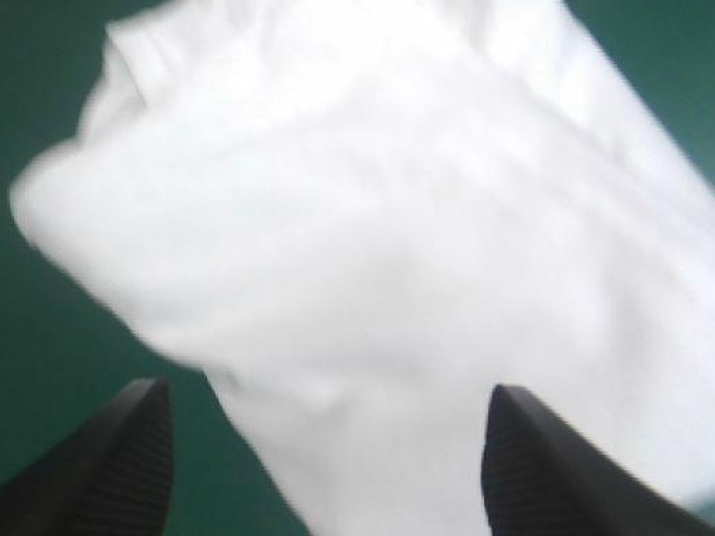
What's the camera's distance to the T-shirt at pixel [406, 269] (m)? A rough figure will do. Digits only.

0.25

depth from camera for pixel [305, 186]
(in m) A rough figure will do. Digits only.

0.27

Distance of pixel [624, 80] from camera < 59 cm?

yes

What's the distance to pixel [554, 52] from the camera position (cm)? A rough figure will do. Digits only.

26

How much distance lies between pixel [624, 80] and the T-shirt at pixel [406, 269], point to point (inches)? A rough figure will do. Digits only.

4

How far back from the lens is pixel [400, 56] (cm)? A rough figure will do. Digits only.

27

